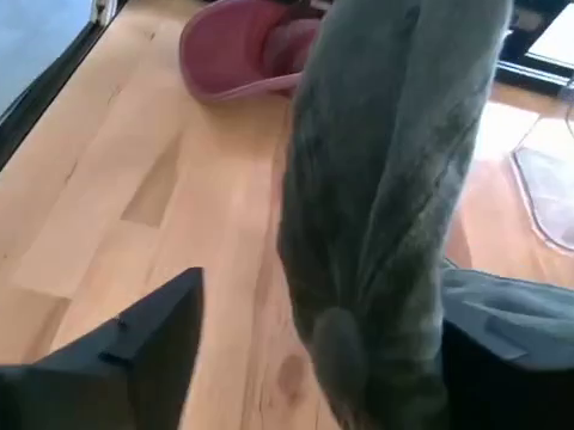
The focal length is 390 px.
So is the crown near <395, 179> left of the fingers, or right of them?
right
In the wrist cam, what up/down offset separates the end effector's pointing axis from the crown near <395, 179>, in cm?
up by 3.7 centimetres
